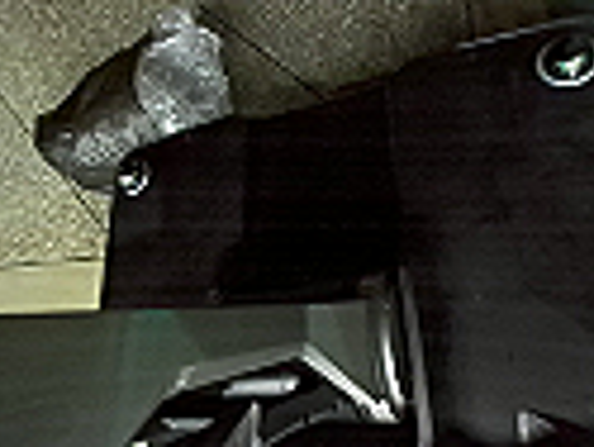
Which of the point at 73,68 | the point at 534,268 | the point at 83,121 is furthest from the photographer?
the point at 73,68

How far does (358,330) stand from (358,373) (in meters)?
0.03

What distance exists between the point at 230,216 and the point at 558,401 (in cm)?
39.7

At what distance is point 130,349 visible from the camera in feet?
0.48

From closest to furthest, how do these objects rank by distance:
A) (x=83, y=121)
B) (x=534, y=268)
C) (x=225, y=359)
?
(x=225, y=359), (x=534, y=268), (x=83, y=121)

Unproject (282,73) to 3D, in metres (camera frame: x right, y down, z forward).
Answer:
(-0.027, -0.300, 0.863)

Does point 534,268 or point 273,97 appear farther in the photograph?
point 273,97

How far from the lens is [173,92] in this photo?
725 millimetres

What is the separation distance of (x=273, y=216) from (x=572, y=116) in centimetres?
33.1

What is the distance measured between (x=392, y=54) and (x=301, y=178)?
0.39 metres

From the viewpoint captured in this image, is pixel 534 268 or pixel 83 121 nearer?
pixel 534 268

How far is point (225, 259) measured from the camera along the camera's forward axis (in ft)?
1.75

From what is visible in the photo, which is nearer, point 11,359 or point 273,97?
point 11,359

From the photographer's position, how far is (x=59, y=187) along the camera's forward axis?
44.21 inches

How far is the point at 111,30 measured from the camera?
1095 mm

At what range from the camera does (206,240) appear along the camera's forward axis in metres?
0.55

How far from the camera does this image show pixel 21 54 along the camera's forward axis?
1.25m

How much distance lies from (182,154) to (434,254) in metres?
0.37

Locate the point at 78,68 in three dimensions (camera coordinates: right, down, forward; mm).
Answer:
(-553, -394, 1139)

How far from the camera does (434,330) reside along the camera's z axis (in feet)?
1.29

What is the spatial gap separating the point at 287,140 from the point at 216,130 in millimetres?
110

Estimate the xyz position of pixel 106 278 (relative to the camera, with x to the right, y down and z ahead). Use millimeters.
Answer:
(-260, 76, 614)

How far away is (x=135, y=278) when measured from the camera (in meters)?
0.59
